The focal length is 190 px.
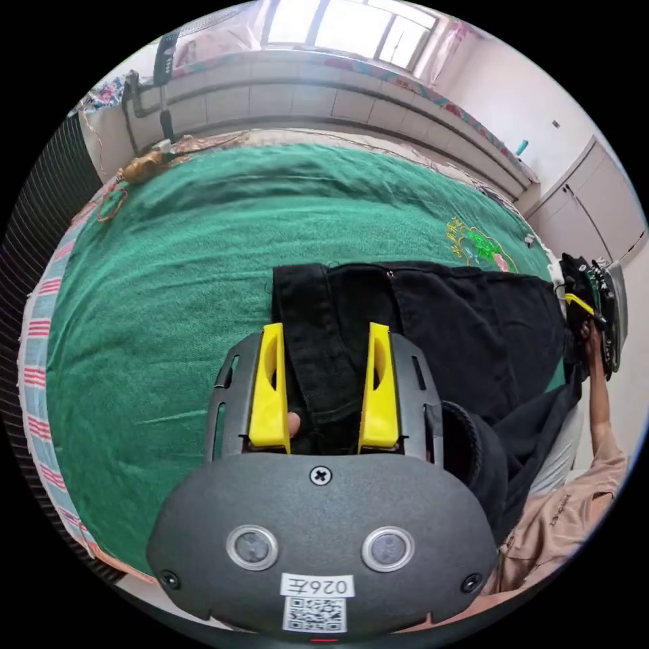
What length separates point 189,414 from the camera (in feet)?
0.45

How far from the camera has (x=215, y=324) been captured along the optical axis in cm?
16.6

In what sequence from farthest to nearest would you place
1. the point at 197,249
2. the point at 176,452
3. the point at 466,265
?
1. the point at 466,265
2. the point at 197,249
3. the point at 176,452

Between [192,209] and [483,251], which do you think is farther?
[483,251]

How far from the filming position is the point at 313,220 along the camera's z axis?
0.759ft

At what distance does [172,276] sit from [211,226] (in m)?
0.09

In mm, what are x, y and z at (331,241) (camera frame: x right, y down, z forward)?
(7, -109, 221)

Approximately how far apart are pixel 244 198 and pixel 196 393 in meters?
0.27

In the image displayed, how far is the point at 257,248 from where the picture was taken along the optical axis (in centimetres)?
20.1

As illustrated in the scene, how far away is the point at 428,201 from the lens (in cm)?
31.0

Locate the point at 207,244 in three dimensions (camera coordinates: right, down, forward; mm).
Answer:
(-146, -105, 193)

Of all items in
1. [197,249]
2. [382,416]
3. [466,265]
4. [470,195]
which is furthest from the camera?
[470,195]

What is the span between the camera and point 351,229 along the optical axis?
0.773 ft

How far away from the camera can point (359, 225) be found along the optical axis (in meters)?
0.24

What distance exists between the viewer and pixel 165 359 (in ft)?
0.48

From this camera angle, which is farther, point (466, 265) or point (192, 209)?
point (466, 265)

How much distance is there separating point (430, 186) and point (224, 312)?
48.9 centimetres

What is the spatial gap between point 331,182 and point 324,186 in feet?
0.06

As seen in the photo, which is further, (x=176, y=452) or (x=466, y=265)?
(x=466, y=265)

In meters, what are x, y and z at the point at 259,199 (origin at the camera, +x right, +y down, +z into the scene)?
(-0.100, -0.196, 0.237)

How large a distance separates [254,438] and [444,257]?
33.4 cm

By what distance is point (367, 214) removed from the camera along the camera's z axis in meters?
0.26

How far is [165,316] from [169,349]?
0.04 metres
